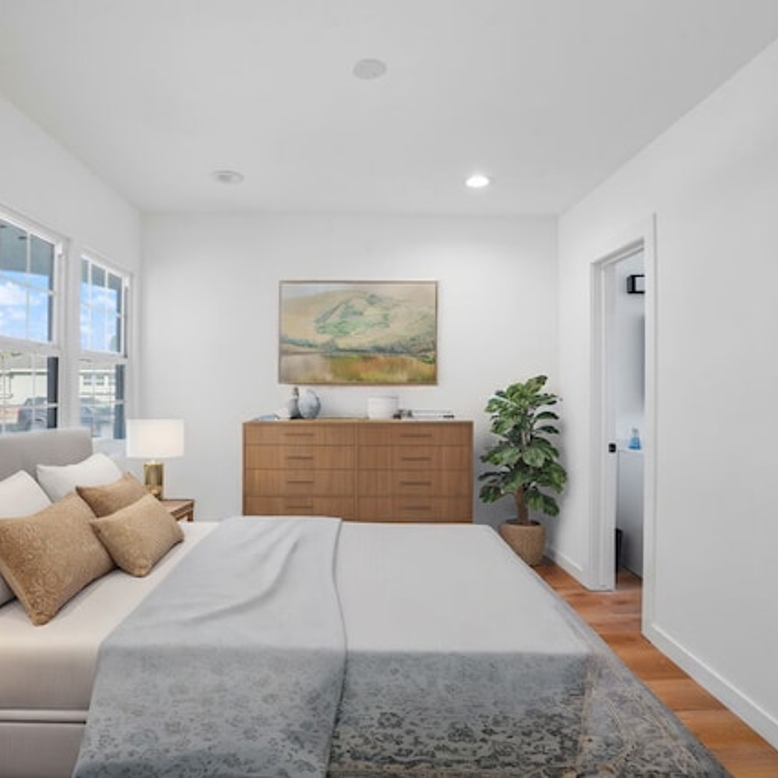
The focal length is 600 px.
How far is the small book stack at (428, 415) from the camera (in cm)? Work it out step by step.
Endpoints: (402, 415), (454, 415)
True size ≈ 39.7 cm
Size in pixels = 454 − 402 = 52 px
Depth = focal length × true size / size in pixels = 600 × 39.7 / 52 = 458.1 cm
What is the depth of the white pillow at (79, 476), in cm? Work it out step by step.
Endpoints: (39, 485), (119, 467)
True size ≈ 37.6 cm
Size in pixels = √((119 − 39)² + (485 − 467)²) = 82 px
Depth = focal length × true size / size in pixels = 600 × 37.6 / 82 = 275.1 cm
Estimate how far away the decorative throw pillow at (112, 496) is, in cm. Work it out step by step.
Endpoints: (85, 503), (145, 487)
True size ≈ 26.5 cm
Size in pixels = √((145 − 85)² + (503 − 487)²) = 62 px
Depth = focal length × true size / size in pixels = 600 × 26.5 / 62 = 256.5 cm
